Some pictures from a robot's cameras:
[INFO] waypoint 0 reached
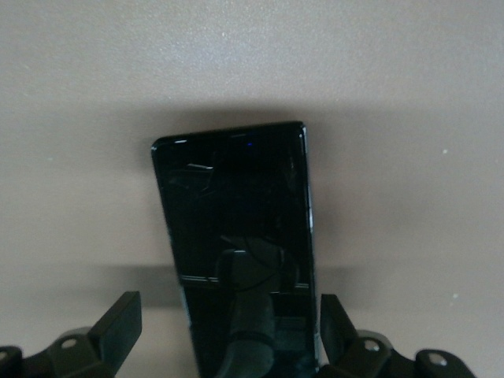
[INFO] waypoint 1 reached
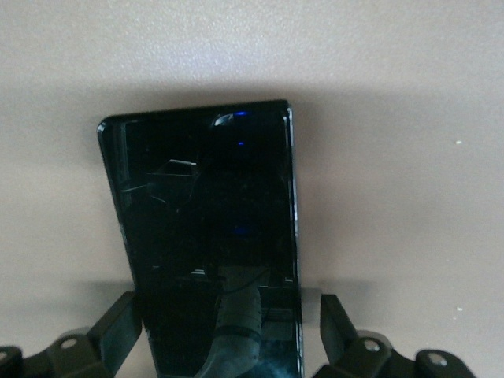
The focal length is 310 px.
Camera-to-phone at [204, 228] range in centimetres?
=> 11.9 cm
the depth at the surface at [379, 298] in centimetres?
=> 14.7 cm
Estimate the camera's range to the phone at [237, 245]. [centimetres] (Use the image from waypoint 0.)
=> 14.5 cm
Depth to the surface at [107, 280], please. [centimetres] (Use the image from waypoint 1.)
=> 14.1 cm
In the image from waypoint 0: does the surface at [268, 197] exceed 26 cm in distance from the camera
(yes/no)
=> no
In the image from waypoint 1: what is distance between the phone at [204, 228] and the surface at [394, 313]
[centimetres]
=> 10.5 cm
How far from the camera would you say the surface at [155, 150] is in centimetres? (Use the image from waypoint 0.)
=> 13.6 cm
